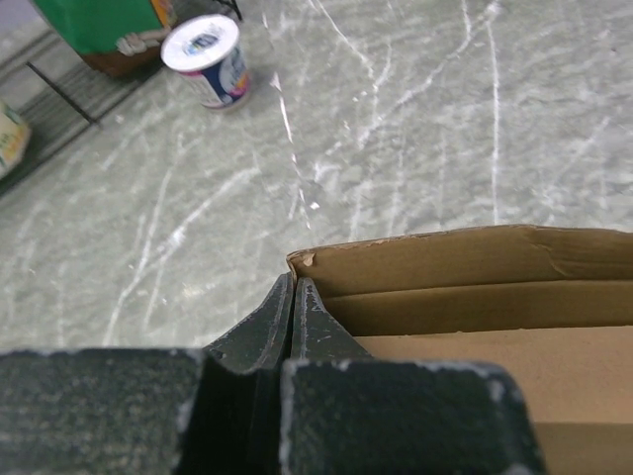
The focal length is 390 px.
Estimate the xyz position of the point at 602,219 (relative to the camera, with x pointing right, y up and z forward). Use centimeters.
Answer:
(20.3, 1.5, 27.0)

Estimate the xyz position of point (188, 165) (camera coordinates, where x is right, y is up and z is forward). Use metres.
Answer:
(-0.121, 0.071, 0.370)

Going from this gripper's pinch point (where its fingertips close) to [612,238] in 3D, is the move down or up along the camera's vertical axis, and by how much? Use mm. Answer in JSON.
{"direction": "up", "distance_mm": 18}

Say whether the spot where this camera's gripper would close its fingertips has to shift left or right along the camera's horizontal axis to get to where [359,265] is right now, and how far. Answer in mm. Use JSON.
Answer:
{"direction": "right", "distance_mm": 23}

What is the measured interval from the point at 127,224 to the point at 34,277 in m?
0.095

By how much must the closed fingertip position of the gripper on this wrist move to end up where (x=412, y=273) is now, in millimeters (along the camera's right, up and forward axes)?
(44, 5, 1)

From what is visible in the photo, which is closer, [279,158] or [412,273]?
[412,273]

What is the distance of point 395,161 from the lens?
327mm

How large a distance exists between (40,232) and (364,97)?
33.6cm

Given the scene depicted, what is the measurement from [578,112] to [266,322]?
33.9cm

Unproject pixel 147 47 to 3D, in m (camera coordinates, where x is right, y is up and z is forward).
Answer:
(-0.182, 0.210, 0.417)

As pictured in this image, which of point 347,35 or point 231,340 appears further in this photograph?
point 347,35

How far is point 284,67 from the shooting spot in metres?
0.408

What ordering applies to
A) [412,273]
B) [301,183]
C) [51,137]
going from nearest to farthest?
1. [412,273]
2. [301,183]
3. [51,137]

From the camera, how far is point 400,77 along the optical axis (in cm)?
37.0

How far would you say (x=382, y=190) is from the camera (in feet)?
1.037

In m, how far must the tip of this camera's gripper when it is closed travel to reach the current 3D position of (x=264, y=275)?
0.156

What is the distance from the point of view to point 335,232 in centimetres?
30.6

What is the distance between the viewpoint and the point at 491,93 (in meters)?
0.340

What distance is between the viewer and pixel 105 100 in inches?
17.27

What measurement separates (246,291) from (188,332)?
5.3 centimetres

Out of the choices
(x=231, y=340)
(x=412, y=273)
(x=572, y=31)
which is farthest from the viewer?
(x=572, y=31)

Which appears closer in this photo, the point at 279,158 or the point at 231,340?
the point at 231,340

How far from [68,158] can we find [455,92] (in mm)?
397

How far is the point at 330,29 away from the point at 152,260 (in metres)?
0.309

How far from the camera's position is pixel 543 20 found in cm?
36.9

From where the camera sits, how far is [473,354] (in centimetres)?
12.3
